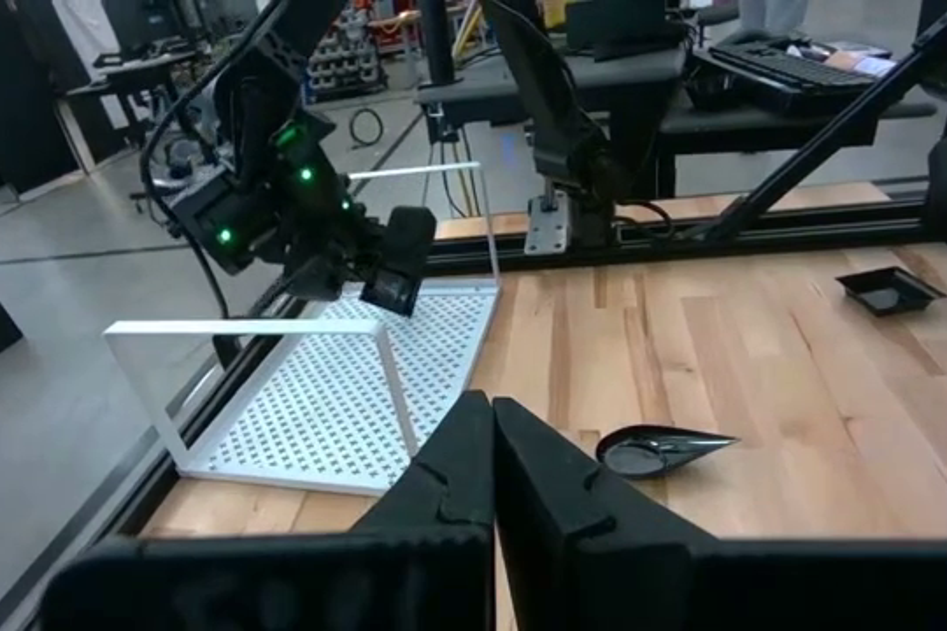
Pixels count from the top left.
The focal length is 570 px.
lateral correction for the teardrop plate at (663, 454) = 0.15 m right.
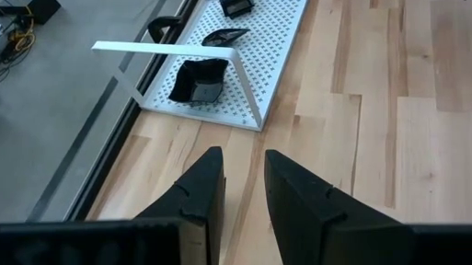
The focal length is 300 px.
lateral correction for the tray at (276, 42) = 0.09 m right.
